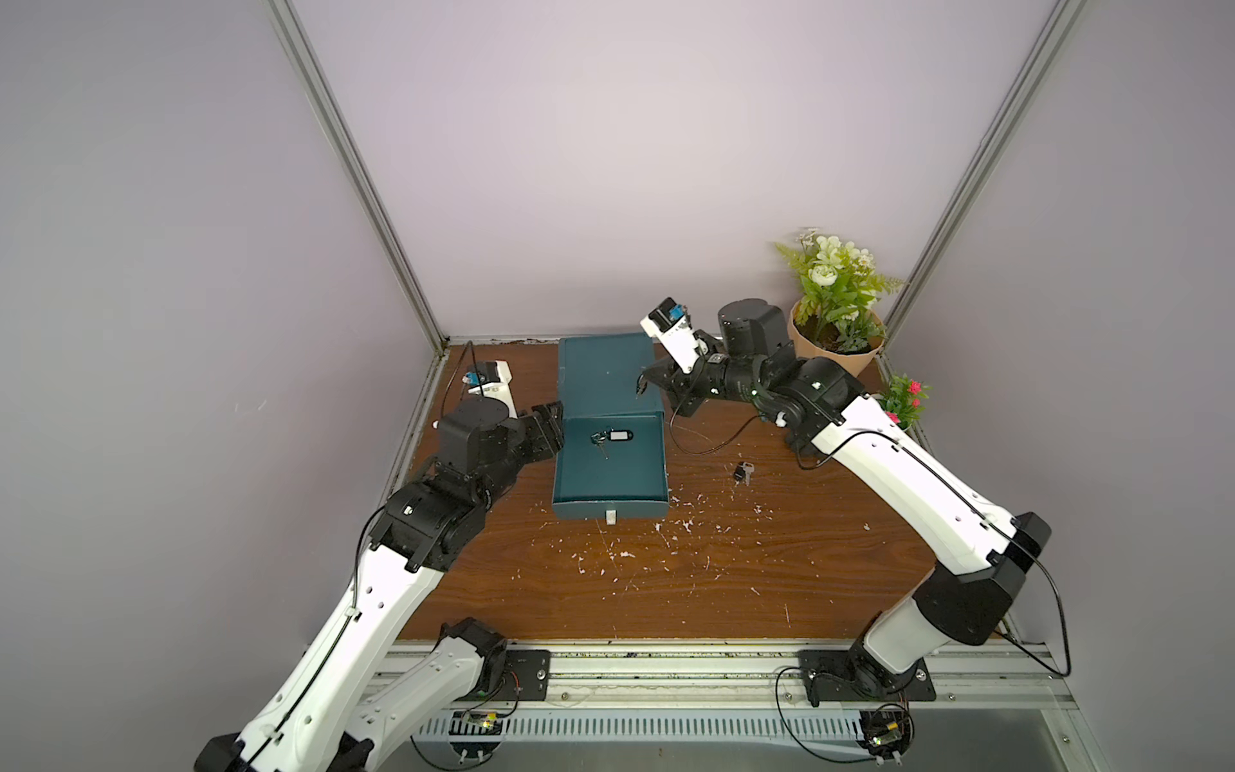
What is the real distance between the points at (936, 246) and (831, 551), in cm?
68.9
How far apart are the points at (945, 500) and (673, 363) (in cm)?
31.8
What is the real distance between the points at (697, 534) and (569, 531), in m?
0.25
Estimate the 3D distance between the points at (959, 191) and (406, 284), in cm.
120.7
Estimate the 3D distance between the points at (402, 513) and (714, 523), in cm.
61.9
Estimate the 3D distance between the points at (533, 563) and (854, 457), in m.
0.64
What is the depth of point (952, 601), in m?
0.44
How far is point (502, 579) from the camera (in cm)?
85.9
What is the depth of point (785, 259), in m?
0.98
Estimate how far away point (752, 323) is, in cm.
49.3
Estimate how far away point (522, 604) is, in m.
0.83
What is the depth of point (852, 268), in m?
0.93
